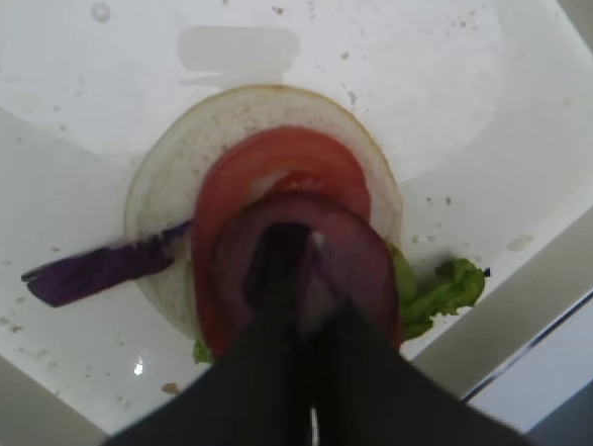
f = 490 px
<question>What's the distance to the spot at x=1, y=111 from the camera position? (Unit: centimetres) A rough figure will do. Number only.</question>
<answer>16</answer>
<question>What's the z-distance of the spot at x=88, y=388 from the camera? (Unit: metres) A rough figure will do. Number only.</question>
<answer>0.20</answer>
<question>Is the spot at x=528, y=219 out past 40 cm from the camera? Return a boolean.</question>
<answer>False</answer>
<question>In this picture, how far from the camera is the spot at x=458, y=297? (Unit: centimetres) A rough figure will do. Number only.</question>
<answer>18</answer>
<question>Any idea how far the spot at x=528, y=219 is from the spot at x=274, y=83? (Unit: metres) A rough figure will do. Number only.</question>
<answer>0.11</answer>
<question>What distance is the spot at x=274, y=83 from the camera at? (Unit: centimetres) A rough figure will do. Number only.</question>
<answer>17</answer>
